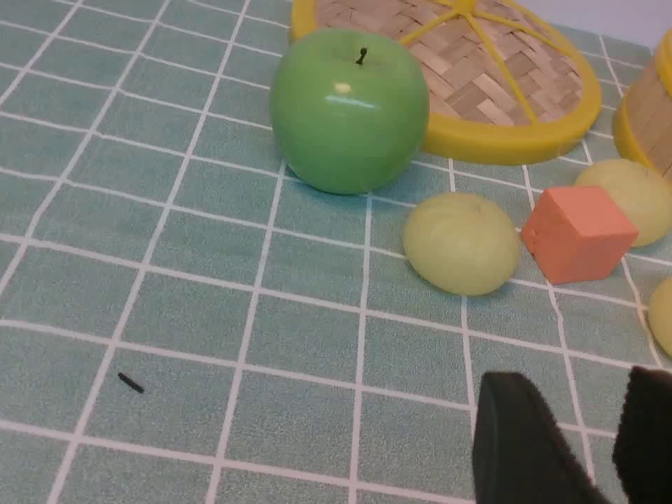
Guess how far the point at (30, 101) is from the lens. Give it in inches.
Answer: Roughly 12.8 inches.
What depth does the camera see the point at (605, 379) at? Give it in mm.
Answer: Roughly 287 millimetres.
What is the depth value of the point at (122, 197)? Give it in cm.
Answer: Roughly 29.3 centimetres.
